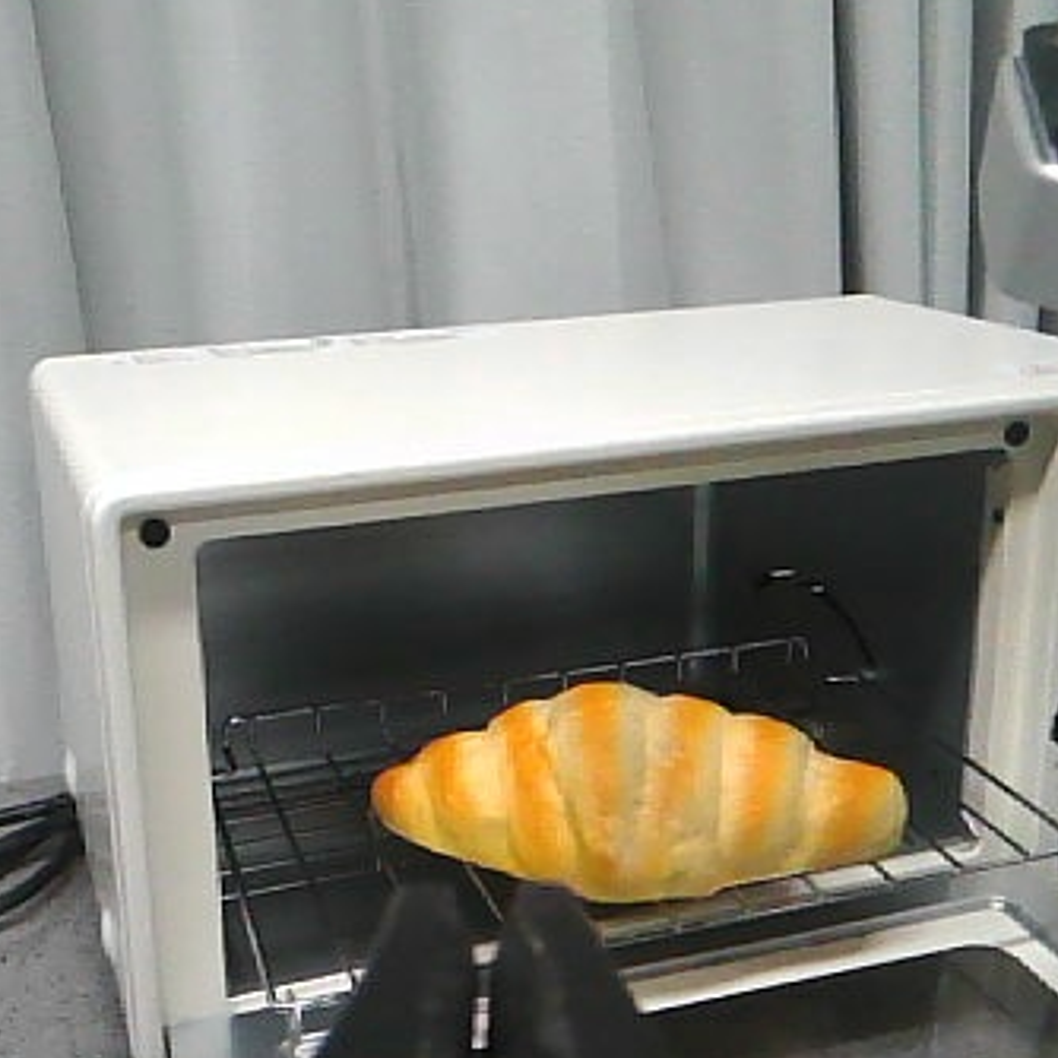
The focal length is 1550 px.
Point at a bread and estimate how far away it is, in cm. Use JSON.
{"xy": [625, 793], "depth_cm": 43.8}
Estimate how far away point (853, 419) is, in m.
0.463
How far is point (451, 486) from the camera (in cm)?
42.9
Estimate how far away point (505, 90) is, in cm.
72.1
